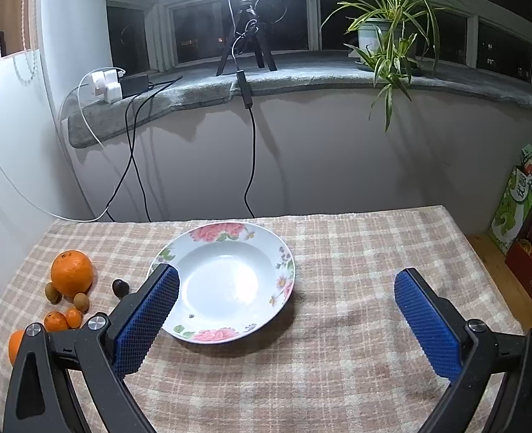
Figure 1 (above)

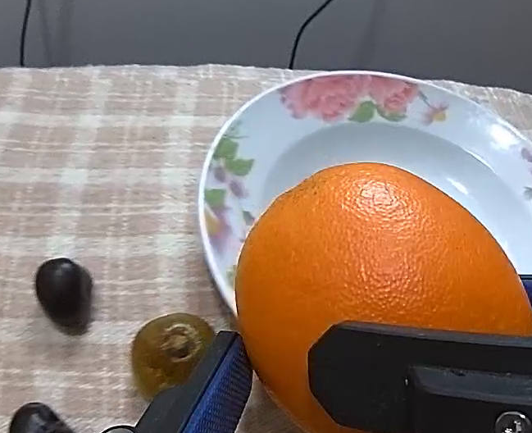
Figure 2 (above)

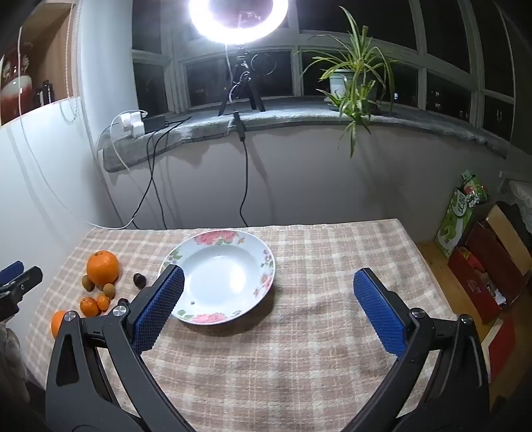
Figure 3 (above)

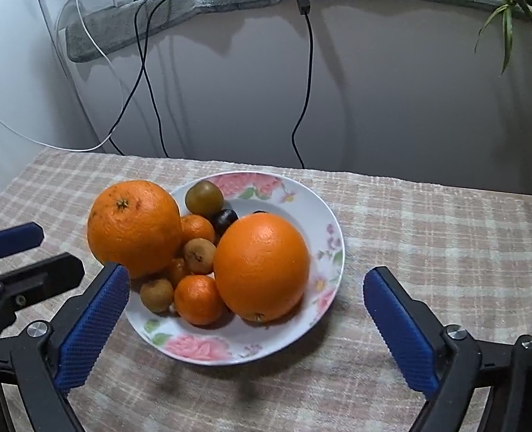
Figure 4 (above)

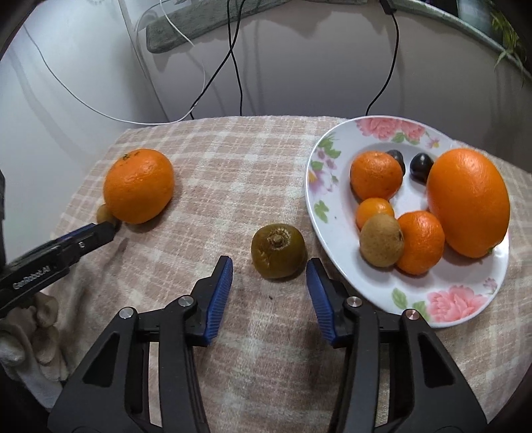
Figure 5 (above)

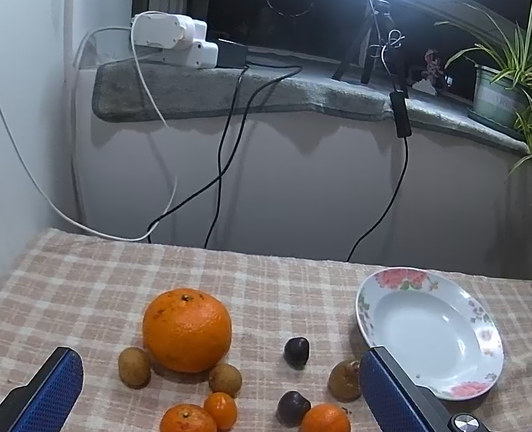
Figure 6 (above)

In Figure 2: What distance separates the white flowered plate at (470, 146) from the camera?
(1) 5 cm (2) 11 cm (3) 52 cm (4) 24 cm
(4) 24 cm
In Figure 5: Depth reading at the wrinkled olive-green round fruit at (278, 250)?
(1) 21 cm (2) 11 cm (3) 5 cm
(2) 11 cm
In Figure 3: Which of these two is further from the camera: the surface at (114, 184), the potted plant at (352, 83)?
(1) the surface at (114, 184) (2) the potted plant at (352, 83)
(1) the surface at (114, 184)
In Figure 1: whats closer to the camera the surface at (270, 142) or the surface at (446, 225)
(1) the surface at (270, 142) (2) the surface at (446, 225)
(2) the surface at (446, 225)
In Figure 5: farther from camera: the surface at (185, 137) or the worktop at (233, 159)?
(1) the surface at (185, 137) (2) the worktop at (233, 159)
(1) the surface at (185, 137)
